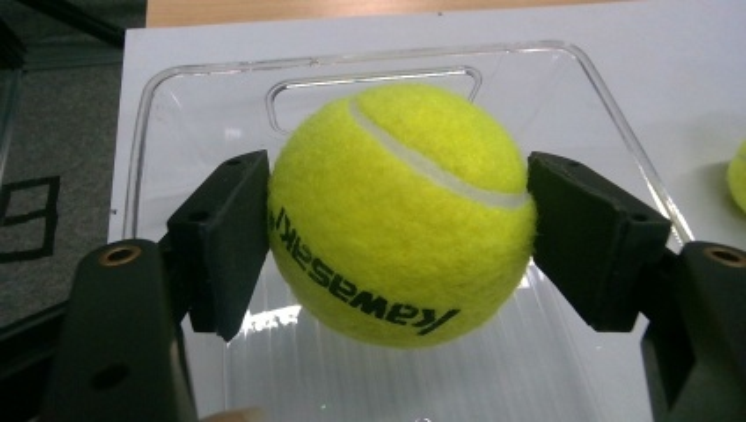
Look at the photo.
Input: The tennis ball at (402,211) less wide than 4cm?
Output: no
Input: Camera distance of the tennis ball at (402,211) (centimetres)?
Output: 8.1cm
